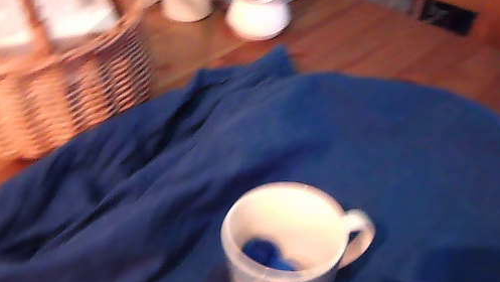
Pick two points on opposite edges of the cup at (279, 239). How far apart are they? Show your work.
Real span ≈ 8.5 cm
Edge pixels: (232, 205), (333, 279)
Span in the image = √((333 − 232)² + (279 − 205)²) = 125 px
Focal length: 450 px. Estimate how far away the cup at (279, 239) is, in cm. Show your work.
Depth = focal length × real span ÷ span in the image = 450 × 8.5 ÷ 125 = 30.6 cm
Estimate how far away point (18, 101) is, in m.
0.398
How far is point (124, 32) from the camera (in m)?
0.417
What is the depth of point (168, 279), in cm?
36.4
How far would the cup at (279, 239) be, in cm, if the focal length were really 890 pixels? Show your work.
Depth = focal length × real span ÷ span in the image = 890 × 8.5 ÷ 125 = 60.5 cm
